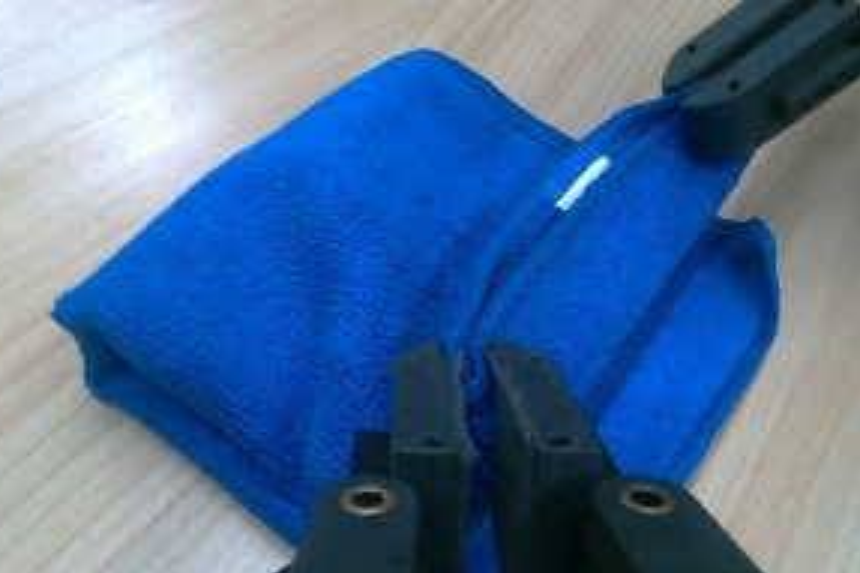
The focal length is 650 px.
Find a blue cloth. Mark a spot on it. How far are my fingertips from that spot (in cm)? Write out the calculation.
Where the fingertips would meet: pixel (454, 403), depth ≈ 11.4 cm
Blue cloth: pixel (373, 238), depth ≈ 15.7 cm
Ahead = object depth − fingertip depth = 15.7 − 11.4 = 4.3 cm
Right of the fingertips ≈ -1.6 cm
Down from the fingertips ≈ -3.7 cm
Straight-line distance = √(ahead² + right² + down²) = √(4.3² + (-1.6)² + (-3.7)²) = 5.9 cm
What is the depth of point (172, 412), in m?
0.147
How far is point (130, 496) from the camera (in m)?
0.148
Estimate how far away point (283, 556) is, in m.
0.142
